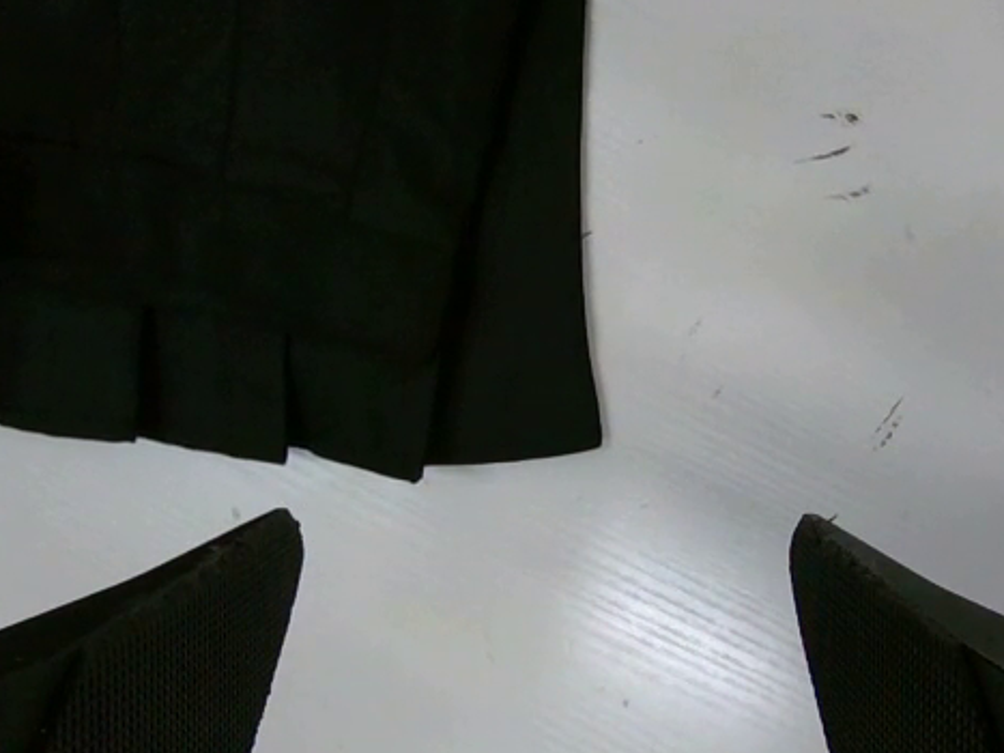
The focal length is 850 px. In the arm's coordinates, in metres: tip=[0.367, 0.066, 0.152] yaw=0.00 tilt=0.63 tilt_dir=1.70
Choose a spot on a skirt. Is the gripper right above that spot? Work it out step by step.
Skirt: at (224, 179)
Spot straight below the gripper: (597, 379)
Gap right in the picture ≈ -0.118 m
Gap up in the picture ≈ 0.063 m
Picture right, in the arm's axes = (cos(yaw), sin(yaw)) = (cos(0.00), sin(0.00)) = (1.000, 0.000)
Picture up, in the arm's axes = (-sin(yaw), cos(yaw)) = (0.000, 1.000)
Move = gap right · picture right + gap up · picture up = -0.118 · (1.000, 0.000) + 0.063 · (0.000, 1.000) = (-0.118, 0.063) m
Target = tip + move = (0.367, 0.066) + (-0.118, 0.063) = (0.249, 0.129) m
Length of the move = √((-0.118)² + 0.063²) = 0.134 m
Lined up (within 0.02 m)? 0.134 ≥ 0.02, so no
